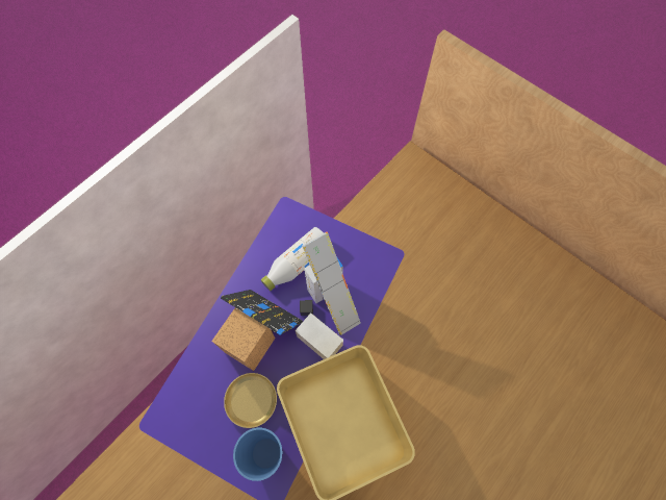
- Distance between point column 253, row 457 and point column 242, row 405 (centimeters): 9.1 centimeters
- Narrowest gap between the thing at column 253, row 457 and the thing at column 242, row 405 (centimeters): 1.9 centimeters
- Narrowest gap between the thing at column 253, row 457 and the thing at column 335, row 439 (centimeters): 2.3 centimeters
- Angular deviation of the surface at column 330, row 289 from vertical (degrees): 31 degrees
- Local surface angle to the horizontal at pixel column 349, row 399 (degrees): 0 degrees
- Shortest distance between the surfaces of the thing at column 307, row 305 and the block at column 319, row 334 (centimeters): 0.8 centimeters
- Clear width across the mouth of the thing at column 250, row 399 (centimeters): 9.3 centimeters
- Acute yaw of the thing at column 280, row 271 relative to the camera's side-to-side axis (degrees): 43 degrees
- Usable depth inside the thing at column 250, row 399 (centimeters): 1.2 centimeters
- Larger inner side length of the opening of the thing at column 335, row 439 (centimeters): 19.5 centimeters
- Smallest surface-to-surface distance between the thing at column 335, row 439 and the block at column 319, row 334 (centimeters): 0.8 centimeters
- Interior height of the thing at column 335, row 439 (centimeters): 10.0 centimeters
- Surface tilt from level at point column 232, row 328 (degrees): 0 degrees
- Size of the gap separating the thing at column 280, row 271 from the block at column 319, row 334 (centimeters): 8.4 centimeters
